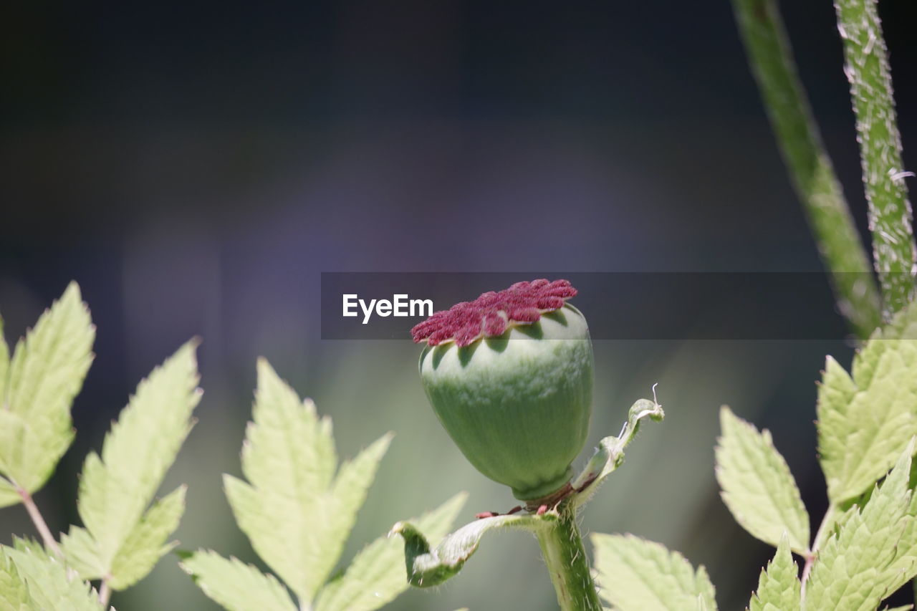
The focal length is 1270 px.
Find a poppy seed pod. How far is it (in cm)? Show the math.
Pixel: (513, 382)
Edges: (494, 293), (536, 498)
Span in the image = √((536 − 494)² + (498 − 293)²) = 209 px
True span ≈ 2.7 cm
Distance = focal length × true span / span in the image = 1270 × 2.7 / 209 = 16.4 cm
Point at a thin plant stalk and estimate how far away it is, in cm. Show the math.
Pixel: (39, 523)
Edges: (20, 489), (59, 557)
Span in the image = √((59 − 20)² + (557 − 489)²) = 78 px
True span ≈ 1.2 cm
Distance = focal length × true span / span in the image = 1270 × 1.2 / 78 = 19.5 cm
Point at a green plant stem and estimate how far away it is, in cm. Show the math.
Pixel: (818, 543)
Edges: (802, 595), (832, 505)
Span in the image = √((832 − 802)² + (595 − 505)²) = 95 px
True span ≈ 1.4 cm
Distance = focal length × true span / span in the image = 1270 × 1.4 / 95 = 18.7 cm
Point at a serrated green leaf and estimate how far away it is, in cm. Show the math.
Pixel: (136, 477)
Edges: (99, 576), (187, 343)
Span in the image = √((187 − 99)² + (576 − 343)²) = 249 px
True span ≈ 3.8 cm
Distance = focal length × true span / span in the image = 1270 × 3.8 / 249 = 19.4 cm
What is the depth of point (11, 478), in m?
0.197
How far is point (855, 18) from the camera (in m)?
0.167
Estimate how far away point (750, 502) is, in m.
0.196
